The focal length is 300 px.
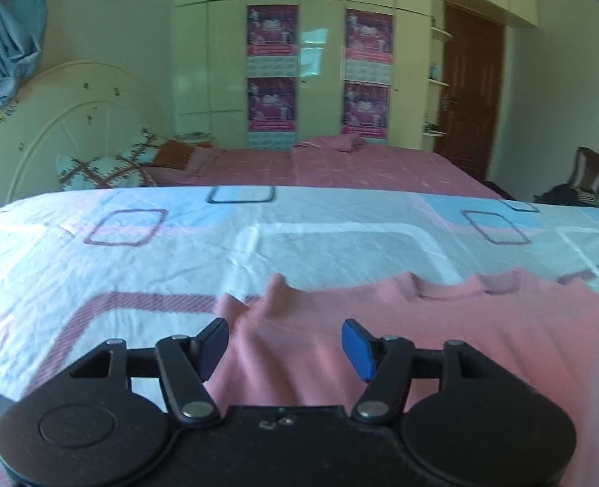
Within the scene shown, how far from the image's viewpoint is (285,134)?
225.7 cm

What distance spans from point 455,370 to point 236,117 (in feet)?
7.888

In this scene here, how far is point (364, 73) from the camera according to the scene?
6.640 feet

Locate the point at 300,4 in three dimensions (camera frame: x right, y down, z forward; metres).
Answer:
(0.030, -1.810, 1.703)

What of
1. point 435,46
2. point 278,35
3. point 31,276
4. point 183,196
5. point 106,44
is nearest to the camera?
point 31,276

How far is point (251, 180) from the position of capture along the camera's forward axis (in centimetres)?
133.1

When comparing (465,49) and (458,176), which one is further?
(465,49)

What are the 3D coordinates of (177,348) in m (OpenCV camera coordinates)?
(-0.039, 0.033, 0.085)

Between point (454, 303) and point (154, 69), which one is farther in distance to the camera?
point (154, 69)

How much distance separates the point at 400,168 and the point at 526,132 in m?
2.212

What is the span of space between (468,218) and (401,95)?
213.2cm

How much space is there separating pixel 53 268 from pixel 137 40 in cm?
179.8

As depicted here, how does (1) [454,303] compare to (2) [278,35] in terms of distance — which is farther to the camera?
(2) [278,35]

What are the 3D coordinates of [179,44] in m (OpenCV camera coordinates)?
(-0.913, -1.574, 1.799)

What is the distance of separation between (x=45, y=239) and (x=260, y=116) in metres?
2.112

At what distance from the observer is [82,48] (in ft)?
2.756

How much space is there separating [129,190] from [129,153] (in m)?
1.088

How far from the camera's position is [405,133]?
2286mm

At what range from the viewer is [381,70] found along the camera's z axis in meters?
2.007

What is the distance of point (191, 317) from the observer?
0.237 metres

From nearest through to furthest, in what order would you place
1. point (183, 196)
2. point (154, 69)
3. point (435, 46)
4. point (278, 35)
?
point (183, 196)
point (154, 69)
point (278, 35)
point (435, 46)

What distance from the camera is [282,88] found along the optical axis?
2077 mm

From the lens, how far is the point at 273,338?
0.196m
